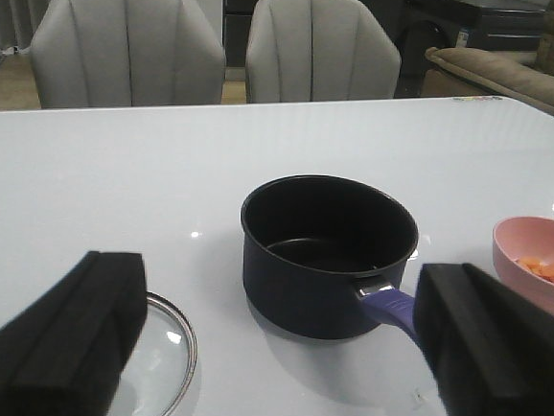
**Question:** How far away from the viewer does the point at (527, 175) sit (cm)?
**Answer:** I'd estimate 76.8 cm.

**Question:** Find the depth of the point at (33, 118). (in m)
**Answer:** Close to 0.808 m.

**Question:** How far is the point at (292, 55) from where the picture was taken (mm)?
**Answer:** Looks like 1365 mm.

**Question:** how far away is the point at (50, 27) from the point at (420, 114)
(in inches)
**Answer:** Around 35.4 in, point to point.

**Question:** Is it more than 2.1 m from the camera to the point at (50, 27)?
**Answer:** no

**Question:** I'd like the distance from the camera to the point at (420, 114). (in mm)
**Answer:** That's 982 mm.

